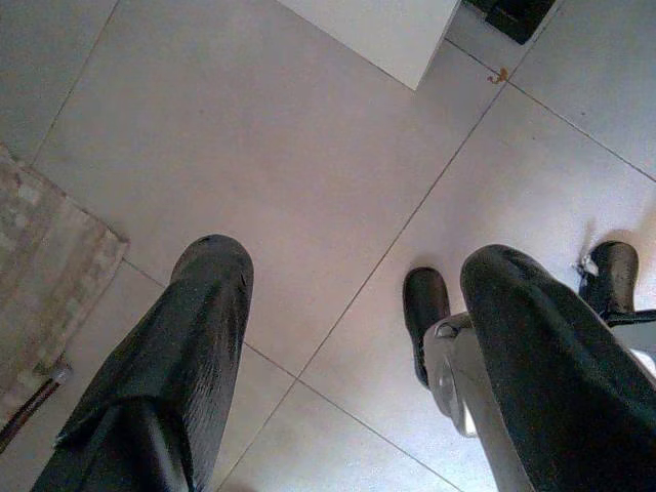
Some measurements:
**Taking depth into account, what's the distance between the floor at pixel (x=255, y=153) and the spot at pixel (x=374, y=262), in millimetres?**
~250 mm.

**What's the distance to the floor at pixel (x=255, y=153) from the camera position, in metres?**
~0.647 m.

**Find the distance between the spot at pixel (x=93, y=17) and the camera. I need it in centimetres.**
~65.8 cm.

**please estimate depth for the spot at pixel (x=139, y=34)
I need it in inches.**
~25.7 in.

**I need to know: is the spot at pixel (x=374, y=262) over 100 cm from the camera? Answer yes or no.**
No.

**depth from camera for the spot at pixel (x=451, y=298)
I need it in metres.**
~0.647 m.

